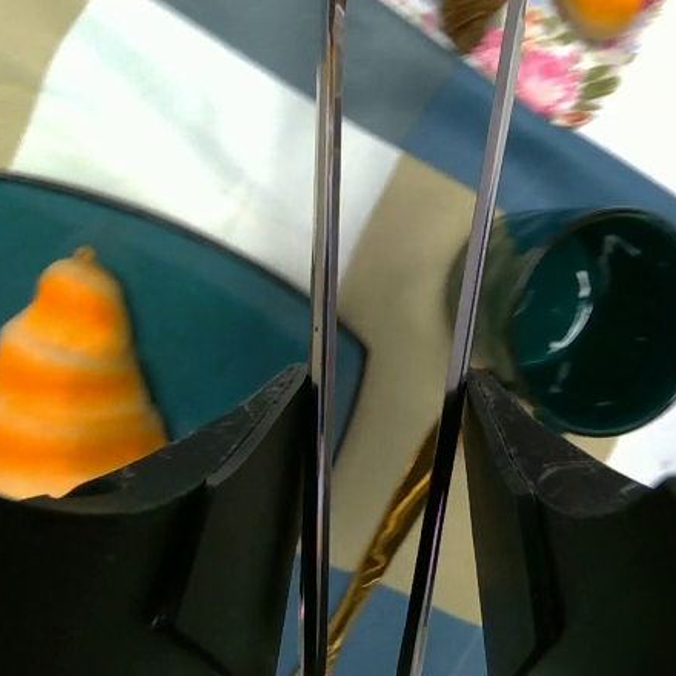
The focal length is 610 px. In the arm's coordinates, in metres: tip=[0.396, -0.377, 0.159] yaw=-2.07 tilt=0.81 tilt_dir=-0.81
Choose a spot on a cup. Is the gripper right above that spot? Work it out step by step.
Cup: at (593, 318)
Going straight down, the gripper lands at: (316, 319)
Gap right in the picture ~ 0.140 m
Gap up in the picture ~ -0.006 m
Picture right, in the arm's axes = (cos(yaw), sin(yaw)) = (cos(-2.07), sin(-2.07)) = (-0.479, -0.878)
Picture up, in the arm's axes = (-sin(yaw), cos(yaw)) = (0.878, -0.479)
Move = gap right * picture right + gap up * picture up = 0.140 * (-0.479, -0.878) + (-0.006) * (0.878, -0.479) = (-0.072, -0.120) m
Goal = tip + move = (0.396, -0.377) + (-0.072, -0.120) = (0.324, -0.497) m
Distance to move = sqrt((-0.072)**2 + (-0.120)**2) = 0.140 m
Lined up (within 0.02 m)? 0.140 >= 0.02, so no
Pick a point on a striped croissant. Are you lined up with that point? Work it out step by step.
Striped croissant: at (60, 414)
Going straight down, the gripper lands at: (316, 319)
Gap right in the picture ~ -0.096 m
Gap up in the picture ~ -0.026 m
Picture right, in the arm's axes = (cos(yaw), sin(yaw)) = (cos(-2.07), sin(-2.07)) = (-0.479, -0.878)
Picture up, in the arm's axes = (-sin(yaw), cos(yaw)) = (0.878, -0.479)
Move = gap right * picture right + gap up * picture up = -0.096 * (-0.479, -0.878) + (-0.026) * (0.878, -0.479) = (0.023, 0.097) m
Goal = tip + move = (0.396, -0.377) + (0.023, 0.097) = (0.419, -0.280) m
Distance to move = sqrt(0.023**2 + 0.097**2) = 0.100 m
Lined up (within 0.02 m)? 0.100 >= 0.02, so no
